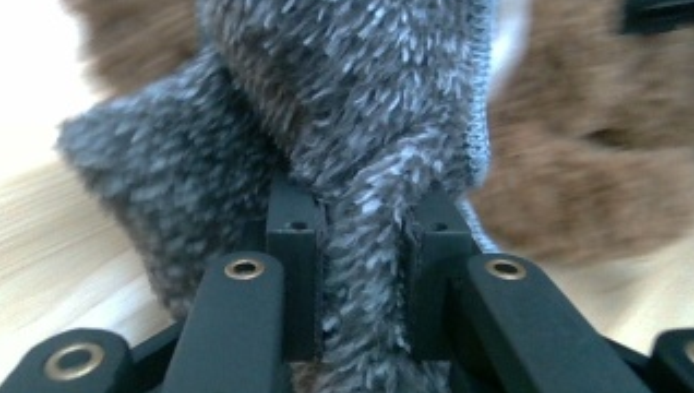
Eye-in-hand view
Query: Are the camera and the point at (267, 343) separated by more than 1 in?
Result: yes
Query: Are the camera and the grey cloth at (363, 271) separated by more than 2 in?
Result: yes
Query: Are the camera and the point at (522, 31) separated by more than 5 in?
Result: yes
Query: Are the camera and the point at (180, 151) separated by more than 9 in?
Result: no
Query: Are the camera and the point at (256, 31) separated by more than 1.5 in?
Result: yes
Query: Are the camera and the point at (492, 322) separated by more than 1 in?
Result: yes
